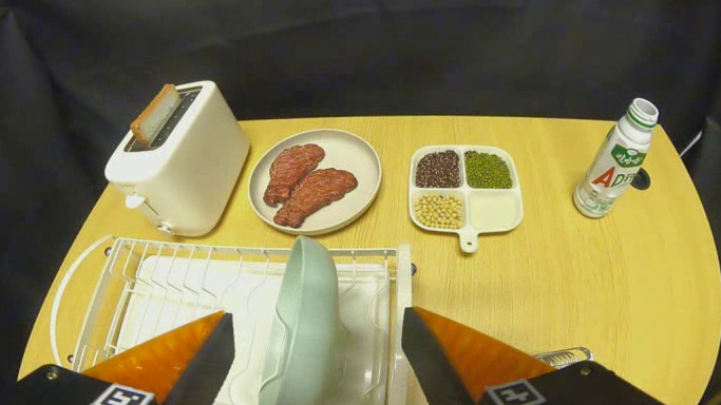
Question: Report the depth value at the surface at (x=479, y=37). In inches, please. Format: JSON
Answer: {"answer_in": 20.9}

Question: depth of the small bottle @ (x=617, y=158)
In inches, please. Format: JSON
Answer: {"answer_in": 12.7}

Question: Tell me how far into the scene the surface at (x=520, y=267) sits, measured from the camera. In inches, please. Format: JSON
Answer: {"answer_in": 15.5}

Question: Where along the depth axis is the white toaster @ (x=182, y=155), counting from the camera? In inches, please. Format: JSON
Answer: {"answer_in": 15.5}

